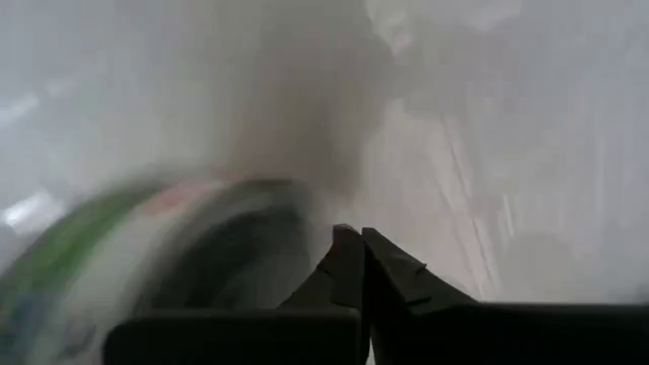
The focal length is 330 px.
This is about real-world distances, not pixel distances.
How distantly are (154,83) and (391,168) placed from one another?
0.254 feet

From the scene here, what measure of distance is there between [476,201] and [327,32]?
7.9 centimetres

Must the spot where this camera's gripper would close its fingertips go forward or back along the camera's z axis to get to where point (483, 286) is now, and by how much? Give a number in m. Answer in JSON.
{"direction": "forward", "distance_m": 0.033}

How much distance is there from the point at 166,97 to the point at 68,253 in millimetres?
58

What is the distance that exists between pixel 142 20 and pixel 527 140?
0.408 feet

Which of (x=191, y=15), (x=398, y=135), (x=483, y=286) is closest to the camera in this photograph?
(x=191, y=15)

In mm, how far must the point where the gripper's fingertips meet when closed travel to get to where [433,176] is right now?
34

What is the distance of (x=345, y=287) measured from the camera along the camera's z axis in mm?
64

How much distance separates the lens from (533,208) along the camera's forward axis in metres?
0.126

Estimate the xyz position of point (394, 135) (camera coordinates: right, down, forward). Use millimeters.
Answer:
(21, -16, 107)

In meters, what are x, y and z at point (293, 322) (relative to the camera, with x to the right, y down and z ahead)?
(-0.004, 0.014, 0.033)

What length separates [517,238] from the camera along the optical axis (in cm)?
13.1

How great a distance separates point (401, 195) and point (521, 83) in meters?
0.053

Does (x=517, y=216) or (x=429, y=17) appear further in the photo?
(x=517, y=216)

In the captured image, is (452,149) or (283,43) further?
(452,149)

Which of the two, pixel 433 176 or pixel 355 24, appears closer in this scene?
pixel 355 24

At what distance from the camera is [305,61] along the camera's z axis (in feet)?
0.304

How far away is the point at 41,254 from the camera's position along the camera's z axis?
99mm

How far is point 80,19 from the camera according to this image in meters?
0.083

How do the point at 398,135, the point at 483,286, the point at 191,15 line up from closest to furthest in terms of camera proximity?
the point at 191,15 → the point at 398,135 → the point at 483,286

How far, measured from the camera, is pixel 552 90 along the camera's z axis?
10.7 centimetres

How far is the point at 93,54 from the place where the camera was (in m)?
0.087

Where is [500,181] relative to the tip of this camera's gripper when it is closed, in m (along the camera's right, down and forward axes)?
(0.051, -0.020, 0.009)

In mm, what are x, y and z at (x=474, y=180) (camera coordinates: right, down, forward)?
(51, -1, 117)

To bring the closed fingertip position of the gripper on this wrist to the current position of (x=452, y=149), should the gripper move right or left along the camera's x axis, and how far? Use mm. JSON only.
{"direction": "right", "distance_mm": 31}

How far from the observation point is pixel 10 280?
0.316 feet
